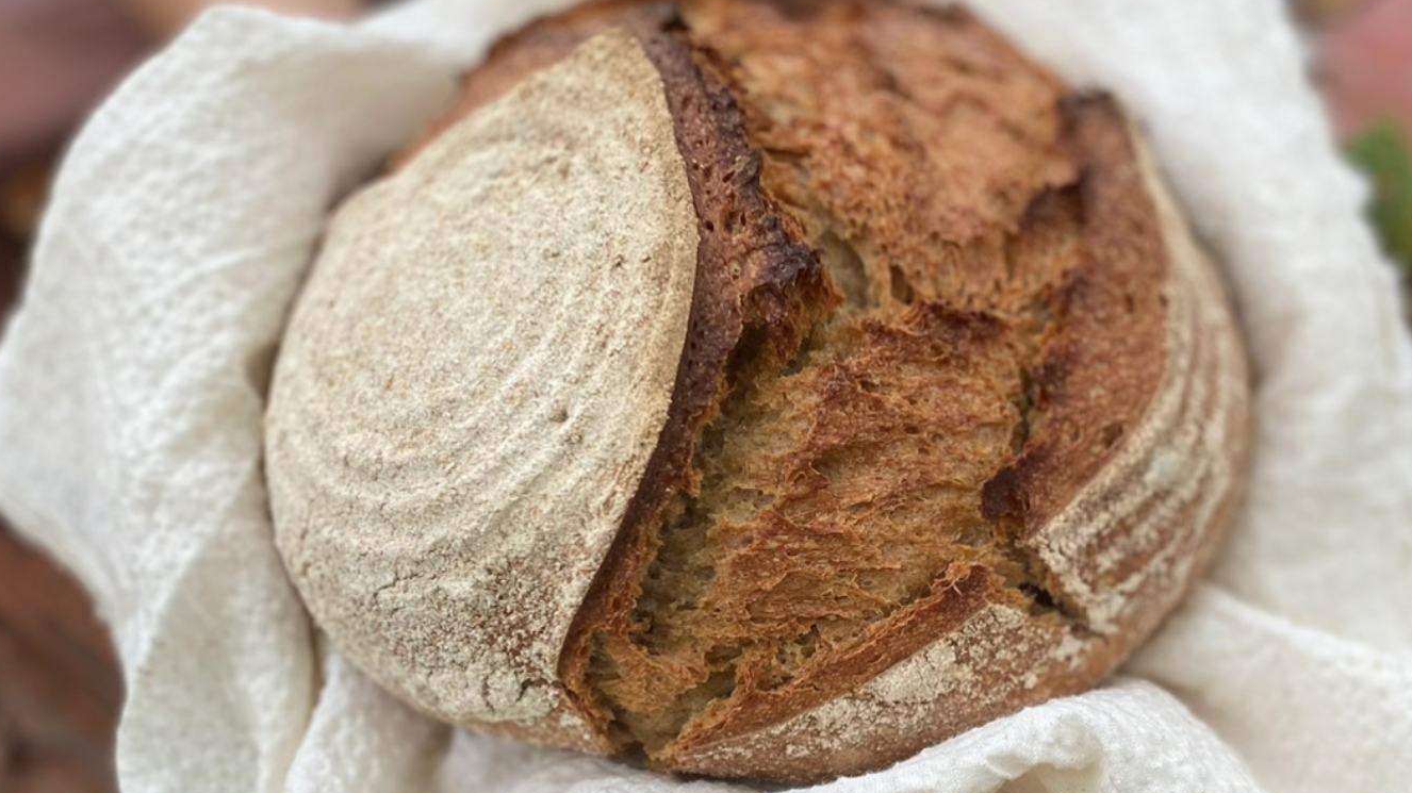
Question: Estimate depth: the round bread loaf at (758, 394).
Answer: about 17.5 in

